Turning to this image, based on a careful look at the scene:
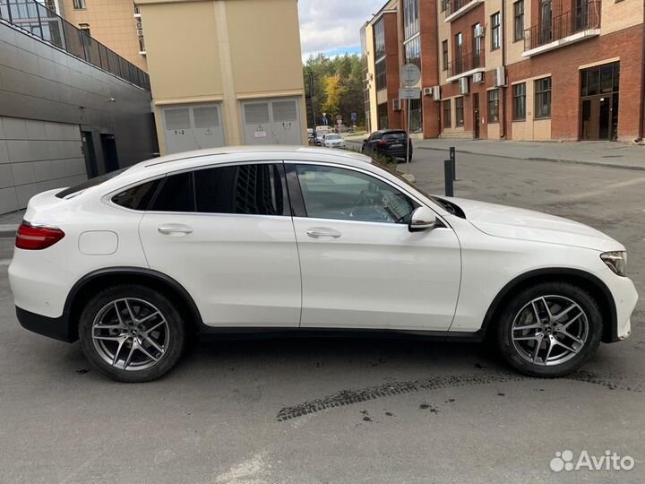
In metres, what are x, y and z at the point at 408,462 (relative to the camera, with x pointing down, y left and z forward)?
(1.22, -0.47, 2.91)

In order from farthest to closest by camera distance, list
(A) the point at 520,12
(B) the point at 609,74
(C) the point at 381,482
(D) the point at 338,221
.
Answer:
1. (A) the point at 520,12
2. (B) the point at 609,74
3. (D) the point at 338,221
4. (C) the point at 381,482

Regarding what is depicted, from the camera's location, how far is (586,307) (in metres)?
3.69

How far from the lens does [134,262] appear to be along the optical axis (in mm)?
3617

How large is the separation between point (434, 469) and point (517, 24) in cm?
3633

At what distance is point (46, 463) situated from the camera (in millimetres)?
2947

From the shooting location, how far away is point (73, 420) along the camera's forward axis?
3.38 metres

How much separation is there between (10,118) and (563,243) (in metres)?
13.8

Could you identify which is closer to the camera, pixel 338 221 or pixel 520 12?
pixel 338 221

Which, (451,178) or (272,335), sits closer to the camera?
(272,335)

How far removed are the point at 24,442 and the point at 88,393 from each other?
62 cm

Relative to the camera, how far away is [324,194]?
3.82 metres

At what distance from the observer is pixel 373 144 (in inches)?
1001

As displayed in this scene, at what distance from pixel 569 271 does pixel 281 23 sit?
45.6ft

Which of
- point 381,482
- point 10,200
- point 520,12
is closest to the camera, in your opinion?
point 381,482

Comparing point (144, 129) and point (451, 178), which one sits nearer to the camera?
point (451, 178)

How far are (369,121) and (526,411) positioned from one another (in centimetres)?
7424

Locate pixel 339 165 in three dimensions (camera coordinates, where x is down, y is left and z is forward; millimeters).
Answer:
(-555, -127, 3809)

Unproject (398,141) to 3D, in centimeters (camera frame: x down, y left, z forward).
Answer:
(-477, -358, 2486)

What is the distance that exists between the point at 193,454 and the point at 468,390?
1887 millimetres

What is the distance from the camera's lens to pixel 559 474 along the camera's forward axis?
279cm

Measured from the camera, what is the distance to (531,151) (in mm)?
25500

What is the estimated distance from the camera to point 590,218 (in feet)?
31.4
